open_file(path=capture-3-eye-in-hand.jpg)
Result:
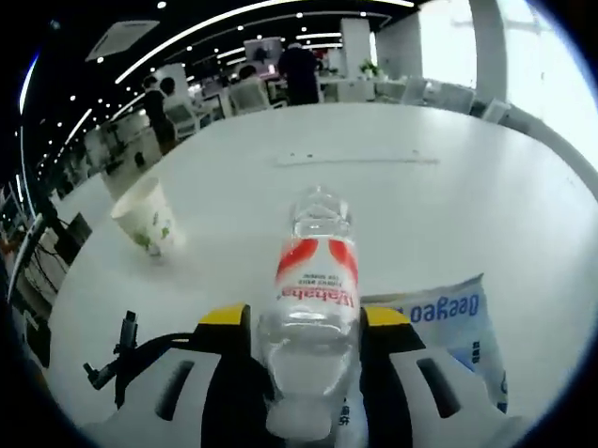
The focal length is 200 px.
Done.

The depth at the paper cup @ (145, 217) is 15.0 cm.
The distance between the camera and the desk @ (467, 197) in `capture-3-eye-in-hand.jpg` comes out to 19.7 cm.
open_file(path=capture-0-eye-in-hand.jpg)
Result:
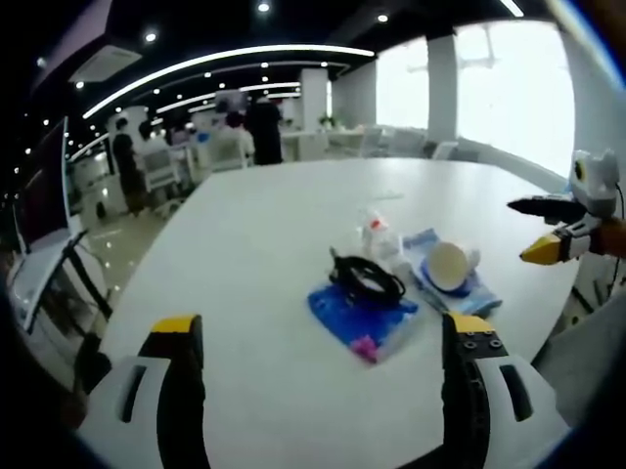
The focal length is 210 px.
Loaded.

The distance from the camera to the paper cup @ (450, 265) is 25.0 cm.
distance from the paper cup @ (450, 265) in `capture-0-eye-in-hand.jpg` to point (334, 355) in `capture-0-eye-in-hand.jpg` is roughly 19.7 cm
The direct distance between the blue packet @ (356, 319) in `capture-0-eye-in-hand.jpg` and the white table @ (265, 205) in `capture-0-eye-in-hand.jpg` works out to 43.6 cm.
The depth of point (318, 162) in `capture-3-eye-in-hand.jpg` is 30.9 cm.
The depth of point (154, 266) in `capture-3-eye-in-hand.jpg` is 18.7 cm.
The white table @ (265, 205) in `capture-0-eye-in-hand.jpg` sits 57.9 cm from the camera.
